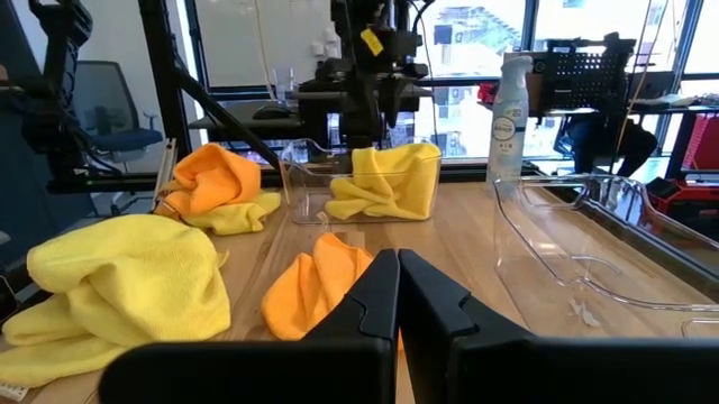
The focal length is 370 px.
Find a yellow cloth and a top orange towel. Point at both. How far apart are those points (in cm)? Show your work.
Yellow cloth: at (388, 190), depth ≈ 59.0 cm
Top orange towel: at (216, 174), depth ≈ 59.0 cm
Offset across the image ≈ 27.9 cm
Depth offset = 59.0 - 59.0 = 0.0 cm
Straight-line distance = √(offset across the image² + depth offset²) = √(27.9² + 0.0²) = 27.9 cm
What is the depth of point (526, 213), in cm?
61.1
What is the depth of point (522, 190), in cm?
70.5
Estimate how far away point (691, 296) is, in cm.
38.8
